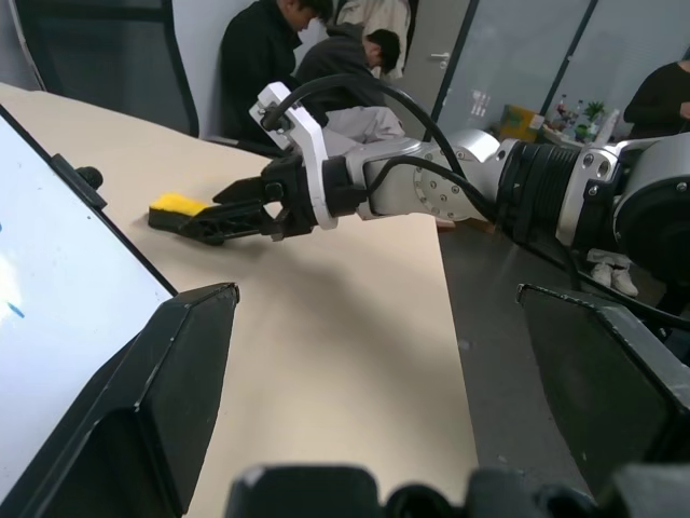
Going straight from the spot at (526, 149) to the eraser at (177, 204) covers 313 mm.
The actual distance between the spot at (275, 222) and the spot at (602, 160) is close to 248 mm.
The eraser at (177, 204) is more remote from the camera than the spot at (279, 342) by 81 mm.
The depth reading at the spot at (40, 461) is 54 mm.
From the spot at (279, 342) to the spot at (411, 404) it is 110 mm.
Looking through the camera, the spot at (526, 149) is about 294 mm away.
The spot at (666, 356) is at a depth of 66 mm.
